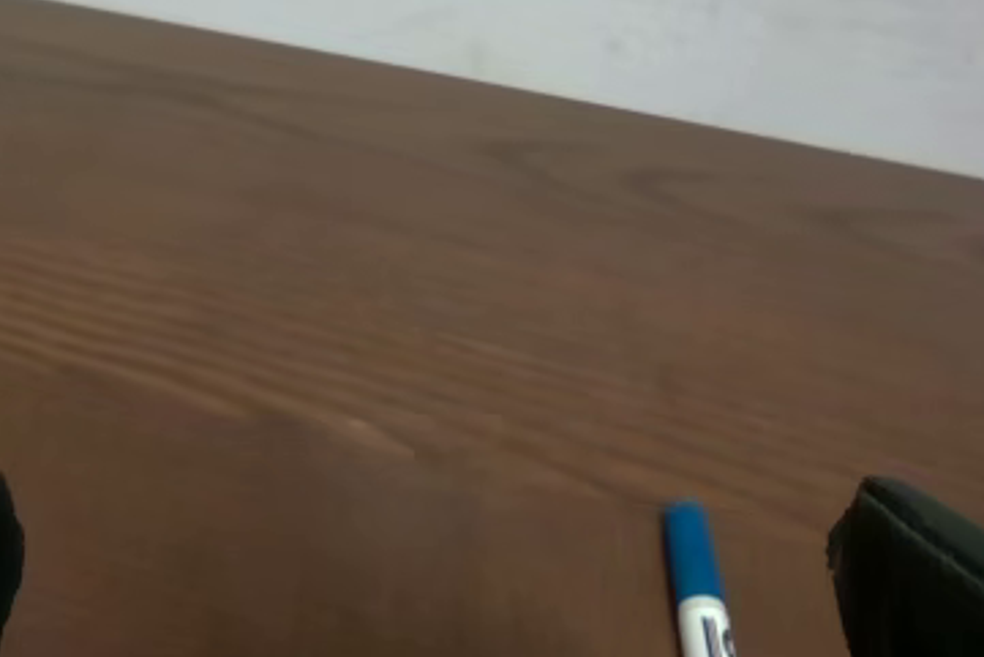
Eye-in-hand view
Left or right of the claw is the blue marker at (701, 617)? right
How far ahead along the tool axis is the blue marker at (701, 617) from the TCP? approx. 11.3 cm
